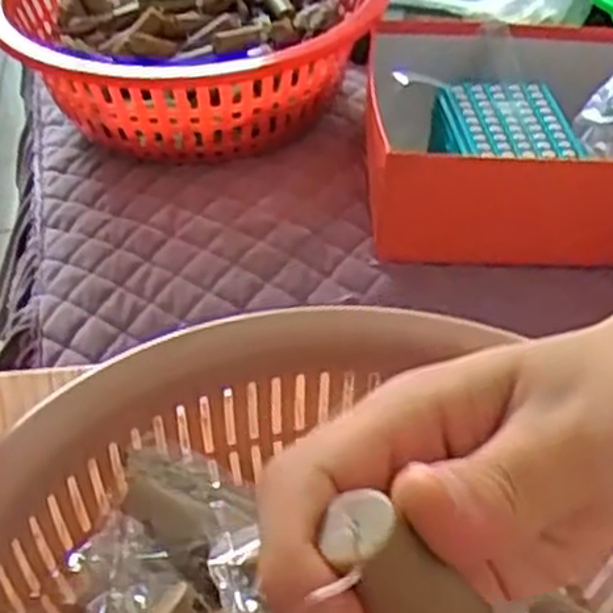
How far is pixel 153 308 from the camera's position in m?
0.686

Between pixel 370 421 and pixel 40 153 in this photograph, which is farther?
pixel 40 153

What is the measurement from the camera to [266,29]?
2.661 ft

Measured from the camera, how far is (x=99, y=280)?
70.5cm

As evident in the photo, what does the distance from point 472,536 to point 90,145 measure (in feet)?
2.282

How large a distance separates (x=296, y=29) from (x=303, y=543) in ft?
2.387

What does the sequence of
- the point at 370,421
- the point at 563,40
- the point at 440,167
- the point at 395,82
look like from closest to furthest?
1. the point at 370,421
2. the point at 440,167
3. the point at 395,82
4. the point at 563,40

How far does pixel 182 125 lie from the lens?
2.469ft

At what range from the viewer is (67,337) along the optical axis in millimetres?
689

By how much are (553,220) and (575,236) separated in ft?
0.090

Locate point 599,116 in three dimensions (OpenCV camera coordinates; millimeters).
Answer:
(224, -146, 730)

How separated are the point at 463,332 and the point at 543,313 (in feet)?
1.176

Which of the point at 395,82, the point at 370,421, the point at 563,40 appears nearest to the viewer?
the point at 370,421

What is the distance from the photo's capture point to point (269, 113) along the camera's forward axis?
30.34 inches

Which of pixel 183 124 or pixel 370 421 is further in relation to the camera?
pixel 183 124

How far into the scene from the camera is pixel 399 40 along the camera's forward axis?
783 mm

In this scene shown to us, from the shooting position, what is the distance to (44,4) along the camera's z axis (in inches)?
33.19

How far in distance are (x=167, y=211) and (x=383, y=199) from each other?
185 millimetres

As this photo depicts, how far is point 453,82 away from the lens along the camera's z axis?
0.773 m

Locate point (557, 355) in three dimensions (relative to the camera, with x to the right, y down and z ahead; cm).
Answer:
(5.5, 1.1, 20.8)

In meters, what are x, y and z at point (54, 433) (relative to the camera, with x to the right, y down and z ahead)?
(-0.087, 0.044, 0.334)

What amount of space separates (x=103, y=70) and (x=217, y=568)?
47.8 cm

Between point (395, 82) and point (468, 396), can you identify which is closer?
point (468, 396)
